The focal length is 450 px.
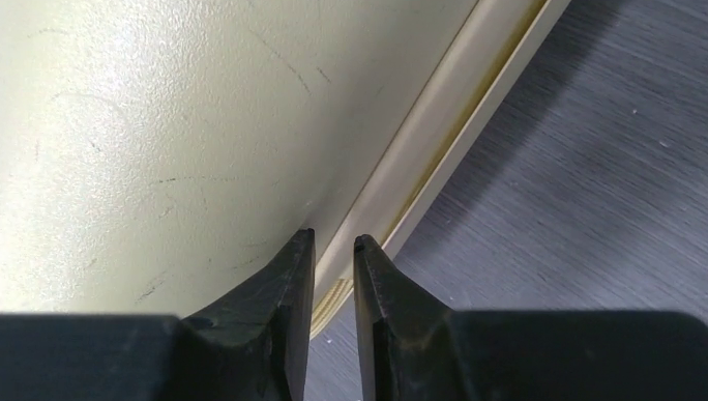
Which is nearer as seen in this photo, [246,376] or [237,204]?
[246,376]

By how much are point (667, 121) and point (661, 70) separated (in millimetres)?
26

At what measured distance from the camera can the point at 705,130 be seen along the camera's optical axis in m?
0.220

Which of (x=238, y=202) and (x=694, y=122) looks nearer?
(x=238, y=202)

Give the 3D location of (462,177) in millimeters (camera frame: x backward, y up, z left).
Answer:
(-286, 14, -68)

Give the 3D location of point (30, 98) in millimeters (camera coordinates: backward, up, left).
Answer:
(-114, 27, 85)

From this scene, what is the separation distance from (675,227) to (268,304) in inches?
9.09

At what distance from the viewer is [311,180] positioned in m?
0.136

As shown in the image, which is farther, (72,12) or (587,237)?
(587,237)

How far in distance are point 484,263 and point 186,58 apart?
230 mm

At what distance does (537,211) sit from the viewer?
26.5 cm

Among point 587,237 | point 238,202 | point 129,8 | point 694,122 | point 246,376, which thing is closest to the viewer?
point 246,376

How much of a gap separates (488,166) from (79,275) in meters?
0.225

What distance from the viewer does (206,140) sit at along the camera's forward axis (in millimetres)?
113

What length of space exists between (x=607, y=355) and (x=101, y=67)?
11.6 centimetres

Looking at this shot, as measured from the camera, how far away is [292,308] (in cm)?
9.2

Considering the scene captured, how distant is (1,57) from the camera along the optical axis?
115 mm

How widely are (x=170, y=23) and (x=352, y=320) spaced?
0.922 ft

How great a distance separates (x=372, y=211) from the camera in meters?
0.175

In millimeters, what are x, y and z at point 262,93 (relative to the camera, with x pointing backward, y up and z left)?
(-111, 27, 23)

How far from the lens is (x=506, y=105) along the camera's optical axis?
0.873 feet

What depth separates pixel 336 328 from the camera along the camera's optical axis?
1.161 feet

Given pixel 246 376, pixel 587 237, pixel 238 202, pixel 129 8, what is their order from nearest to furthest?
1. pixel 246 376
2. pixel 129 8
3. pixel 238 202
4. pixel 587 237
